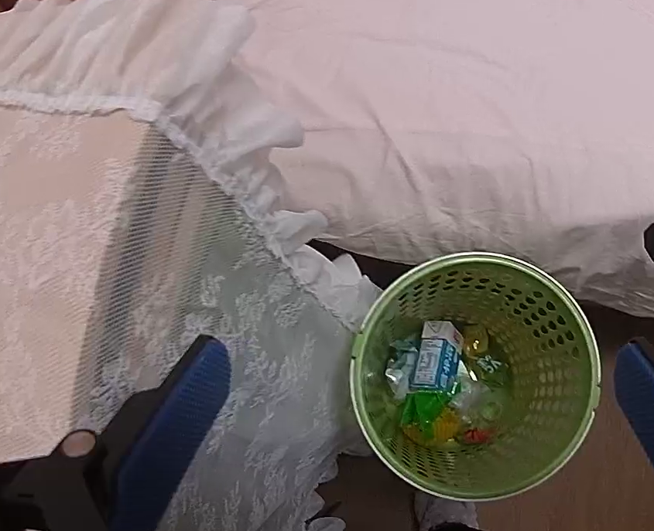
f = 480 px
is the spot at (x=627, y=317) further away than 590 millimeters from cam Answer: Yes
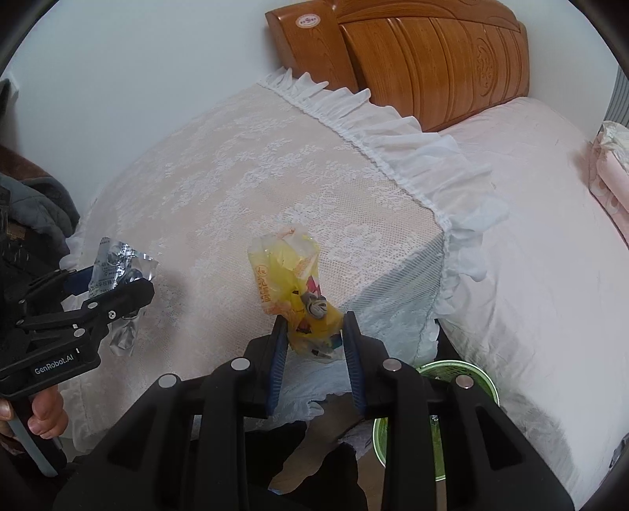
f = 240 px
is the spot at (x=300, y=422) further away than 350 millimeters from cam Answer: Yes
